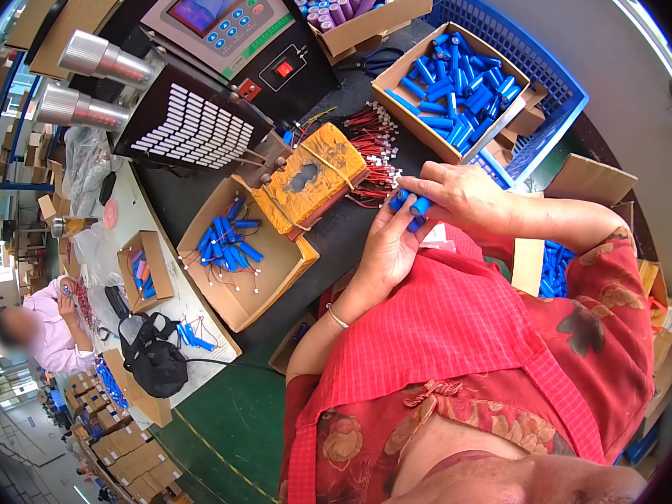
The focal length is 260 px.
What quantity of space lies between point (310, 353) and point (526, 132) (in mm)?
1378

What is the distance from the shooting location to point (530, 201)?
9.09 inches

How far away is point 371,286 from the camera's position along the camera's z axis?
1.038ft

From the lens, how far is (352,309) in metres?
0.326

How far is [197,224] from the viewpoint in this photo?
430 millimetres

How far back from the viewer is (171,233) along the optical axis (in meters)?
0.517

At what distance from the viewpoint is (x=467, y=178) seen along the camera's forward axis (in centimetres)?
25.1

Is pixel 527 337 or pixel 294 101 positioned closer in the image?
pixel 527 337

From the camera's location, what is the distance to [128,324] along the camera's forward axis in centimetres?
51.0

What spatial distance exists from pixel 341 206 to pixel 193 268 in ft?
0.993

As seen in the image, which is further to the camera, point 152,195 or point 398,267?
point 152,195

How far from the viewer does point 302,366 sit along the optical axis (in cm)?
35.1

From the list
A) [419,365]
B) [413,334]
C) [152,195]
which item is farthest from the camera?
[152,195]

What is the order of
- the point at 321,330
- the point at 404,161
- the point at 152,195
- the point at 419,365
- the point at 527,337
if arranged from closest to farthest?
the point at 527,337, the point at 419,365, the point at 321,330, the point at 404,161, the point at 152,195

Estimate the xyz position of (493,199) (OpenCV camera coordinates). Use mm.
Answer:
(172, -56, 241)

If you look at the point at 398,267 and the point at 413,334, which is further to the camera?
the point at 398,267

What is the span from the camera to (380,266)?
30.4cm

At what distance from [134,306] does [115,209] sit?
0.996 feet

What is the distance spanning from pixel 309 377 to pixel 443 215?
0.273 metres

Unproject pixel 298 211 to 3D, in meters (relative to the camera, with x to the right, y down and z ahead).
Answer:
(-0.048, -0.052, 0.334)

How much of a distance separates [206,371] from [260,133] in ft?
1.678

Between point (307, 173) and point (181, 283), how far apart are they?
371mm

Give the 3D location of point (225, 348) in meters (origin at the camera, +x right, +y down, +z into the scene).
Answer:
(-0.217, 0.192, 0.457)
